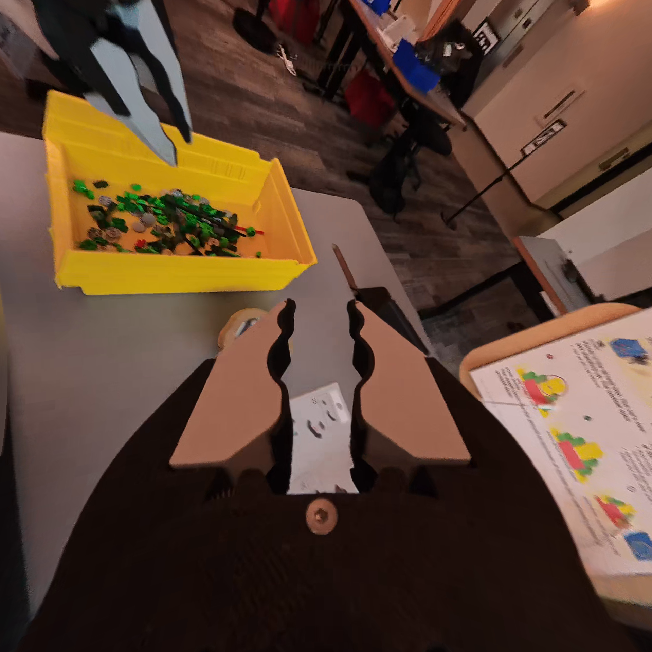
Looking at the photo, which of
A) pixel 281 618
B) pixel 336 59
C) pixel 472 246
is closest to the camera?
pixel 281 618

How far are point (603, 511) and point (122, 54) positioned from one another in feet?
2.213

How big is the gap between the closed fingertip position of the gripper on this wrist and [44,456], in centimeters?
31.0

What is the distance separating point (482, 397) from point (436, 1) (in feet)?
16.658

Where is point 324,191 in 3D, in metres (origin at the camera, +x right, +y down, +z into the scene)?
(-0.009, -0.980, 1.990)

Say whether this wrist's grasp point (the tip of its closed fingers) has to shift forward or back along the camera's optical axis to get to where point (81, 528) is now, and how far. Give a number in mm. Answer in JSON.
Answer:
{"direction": "back", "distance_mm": 101}

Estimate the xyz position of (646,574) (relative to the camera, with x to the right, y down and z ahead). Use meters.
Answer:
(0.382, 0.296, 0.326)

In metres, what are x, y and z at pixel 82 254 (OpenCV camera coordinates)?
(-0.224, -0.065, 0.251)

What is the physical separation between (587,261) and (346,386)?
439.7 centimetres

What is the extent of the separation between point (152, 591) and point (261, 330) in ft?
0.250

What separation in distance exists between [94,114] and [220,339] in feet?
0.998

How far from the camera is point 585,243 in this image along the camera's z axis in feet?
11.037

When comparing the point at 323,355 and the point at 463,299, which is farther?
the point at 463,299

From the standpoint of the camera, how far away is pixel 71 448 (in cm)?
26.7

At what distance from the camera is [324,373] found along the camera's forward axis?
459 mm

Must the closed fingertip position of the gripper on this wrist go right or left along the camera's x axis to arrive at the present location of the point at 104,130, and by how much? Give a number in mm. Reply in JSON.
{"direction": "left", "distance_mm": 276}

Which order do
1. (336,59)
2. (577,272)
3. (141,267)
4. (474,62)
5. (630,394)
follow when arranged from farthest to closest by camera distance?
(336,59) > (474,62) > (577,272) > (630,394) > (141,267)

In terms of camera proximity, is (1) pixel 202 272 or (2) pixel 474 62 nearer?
(1) pixel 202 272

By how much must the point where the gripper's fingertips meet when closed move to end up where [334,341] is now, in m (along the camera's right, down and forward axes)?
(0.017, 0.041, 0.348)

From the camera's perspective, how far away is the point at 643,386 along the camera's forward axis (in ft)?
1.084

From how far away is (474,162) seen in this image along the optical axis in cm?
485.3

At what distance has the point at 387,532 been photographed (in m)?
0.048

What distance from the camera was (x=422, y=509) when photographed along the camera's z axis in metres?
0.051

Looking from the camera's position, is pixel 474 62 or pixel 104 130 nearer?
pixel 104 130

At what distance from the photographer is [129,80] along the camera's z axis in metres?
0.205

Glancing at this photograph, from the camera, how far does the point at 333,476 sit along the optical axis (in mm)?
387

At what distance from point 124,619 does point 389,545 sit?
41mm
